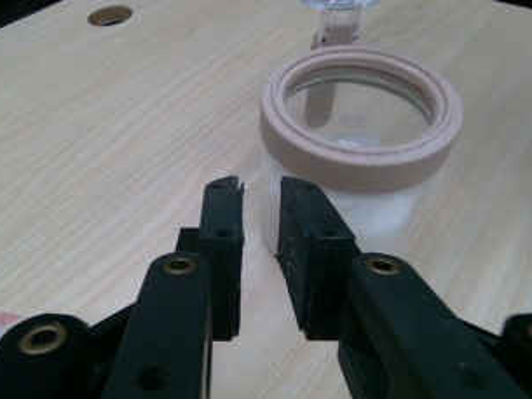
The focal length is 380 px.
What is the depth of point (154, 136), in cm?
28.7
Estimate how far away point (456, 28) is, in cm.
36.0
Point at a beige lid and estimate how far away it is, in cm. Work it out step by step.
Pixel: (360, 169)
Edge pixels: (262, 104), (453, 135)
Apparent size = √((453 − 262)² + (135 − 104)²) = 193 px
Actual size ≈ 7.2 cm
Depth = focal length × actual size / apparent size = 380 × 7.2 / 193 = 14.2 cm
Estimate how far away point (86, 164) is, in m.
0.272
